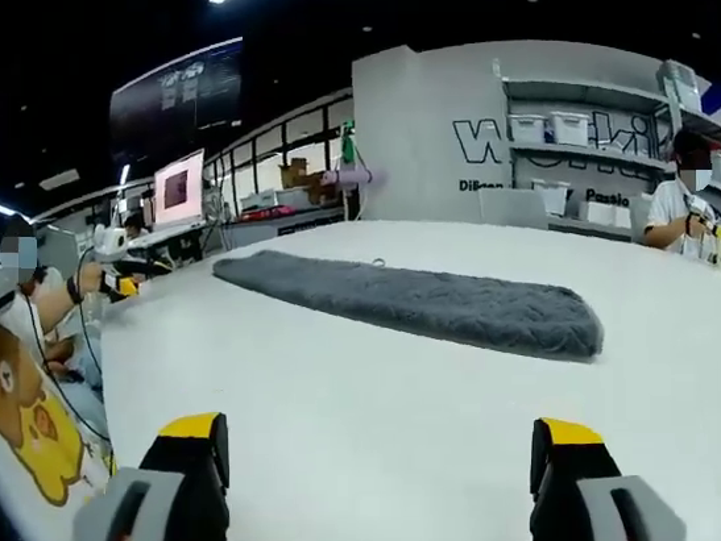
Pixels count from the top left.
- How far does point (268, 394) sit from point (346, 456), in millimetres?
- around 98 mm
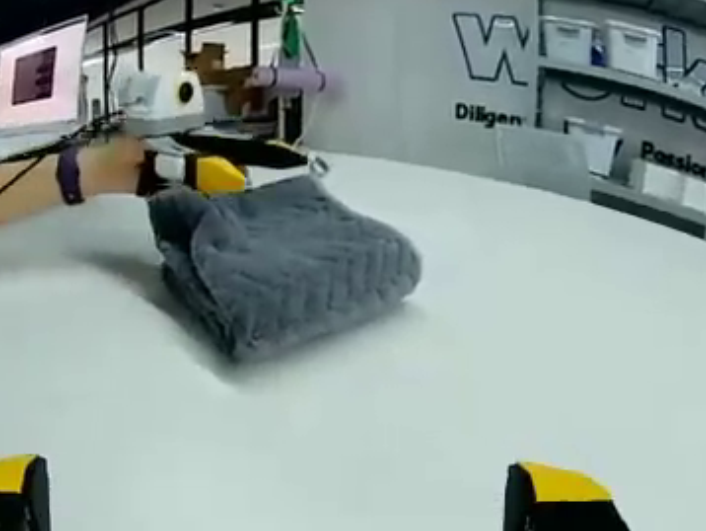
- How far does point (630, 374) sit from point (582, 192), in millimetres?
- around 1404 mm
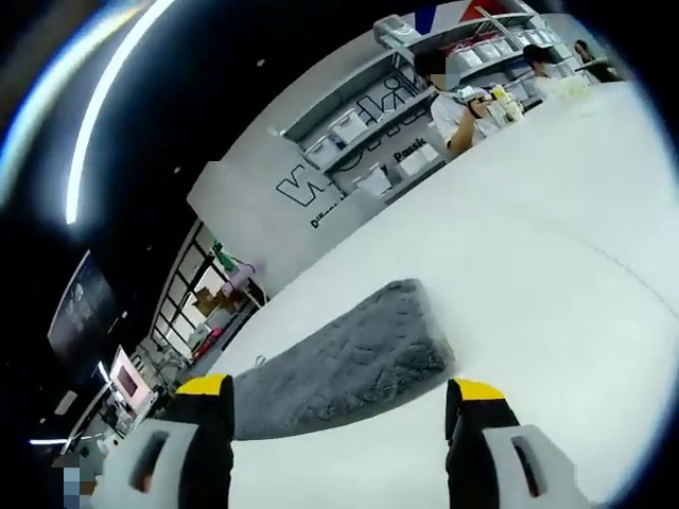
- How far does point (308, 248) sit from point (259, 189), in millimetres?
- around 1018 mm
